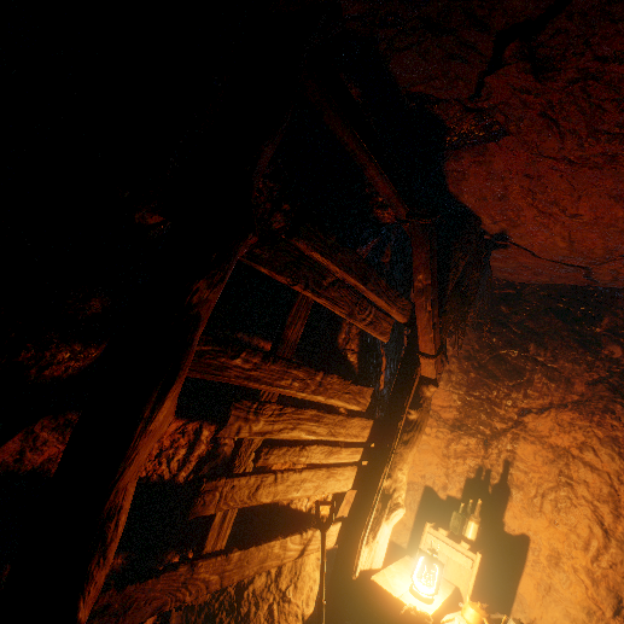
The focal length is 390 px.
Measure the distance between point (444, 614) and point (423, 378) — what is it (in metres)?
2.44

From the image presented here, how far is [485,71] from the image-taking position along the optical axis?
7.94 ft

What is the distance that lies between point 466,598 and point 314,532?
7.20ft

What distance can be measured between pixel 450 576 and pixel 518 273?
391cm

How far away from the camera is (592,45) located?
1.98 meters

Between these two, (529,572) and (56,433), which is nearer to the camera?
(56,433)

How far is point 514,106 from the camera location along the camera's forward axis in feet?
8.42

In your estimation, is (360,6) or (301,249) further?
(301,249)

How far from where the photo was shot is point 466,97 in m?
2.74

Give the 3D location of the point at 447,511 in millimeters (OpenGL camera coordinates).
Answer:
(1896, -2770, -5559)

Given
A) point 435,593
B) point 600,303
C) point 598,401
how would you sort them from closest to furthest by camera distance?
point 435,593
point 598,401
point 600,303

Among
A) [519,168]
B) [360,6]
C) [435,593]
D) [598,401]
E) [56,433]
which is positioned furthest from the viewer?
[598,401]

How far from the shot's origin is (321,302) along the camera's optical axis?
2886 millimetres

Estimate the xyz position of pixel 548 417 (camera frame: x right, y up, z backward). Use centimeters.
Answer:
(308, -135, -510)

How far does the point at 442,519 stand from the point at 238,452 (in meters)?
3.77

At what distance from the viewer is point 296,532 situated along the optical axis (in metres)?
3.33

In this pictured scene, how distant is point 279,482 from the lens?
2965 millimetres

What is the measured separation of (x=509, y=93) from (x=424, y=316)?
197 cm

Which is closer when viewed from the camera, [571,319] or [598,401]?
[598,401]

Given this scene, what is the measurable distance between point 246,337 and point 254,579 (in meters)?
2.02

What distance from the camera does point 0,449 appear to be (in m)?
2.10

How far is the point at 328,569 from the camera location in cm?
516

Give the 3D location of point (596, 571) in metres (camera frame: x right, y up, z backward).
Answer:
(3.05, -2.76, -4.28)
